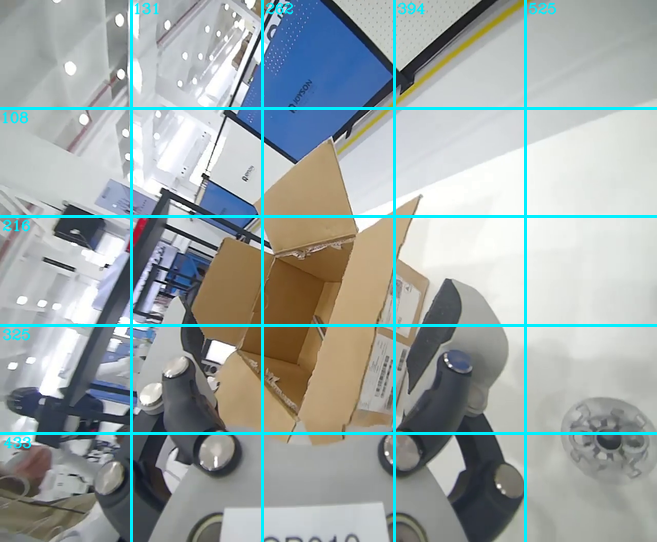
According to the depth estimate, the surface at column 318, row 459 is 6 centimetres from the camera.
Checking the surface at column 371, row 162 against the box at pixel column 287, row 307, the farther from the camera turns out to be the surface at column 371, row 162.
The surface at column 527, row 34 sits 111 centimetres from the camera.
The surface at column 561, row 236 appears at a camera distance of 27 centimetres.
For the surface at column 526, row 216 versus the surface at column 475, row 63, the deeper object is the surface at column 475, row 63.
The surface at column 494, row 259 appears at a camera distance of 32 centimetres.
